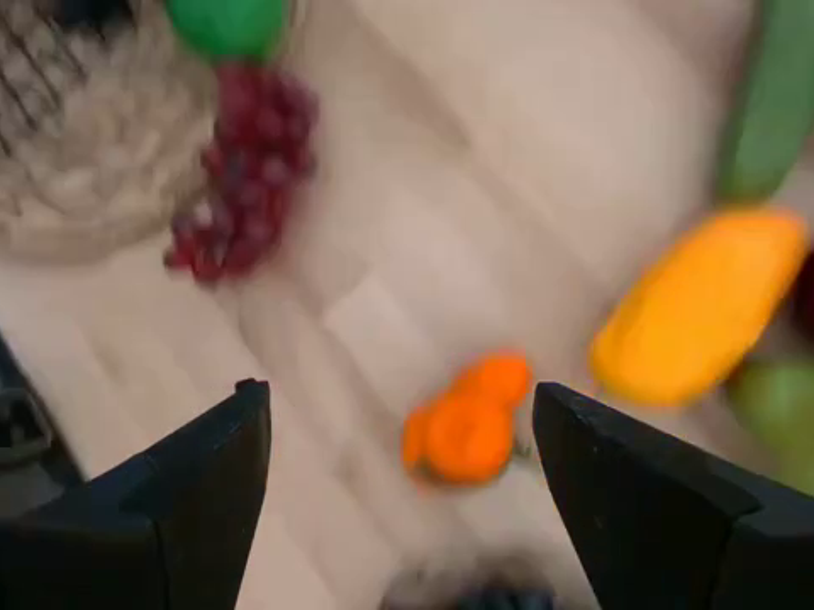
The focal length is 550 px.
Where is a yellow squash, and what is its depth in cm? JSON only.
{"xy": [680, 331], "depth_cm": 24.4}
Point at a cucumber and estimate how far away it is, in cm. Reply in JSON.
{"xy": [757, 170], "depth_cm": 25.8}
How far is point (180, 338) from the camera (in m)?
0.36
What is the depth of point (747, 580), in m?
0.06
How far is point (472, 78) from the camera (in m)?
0.32
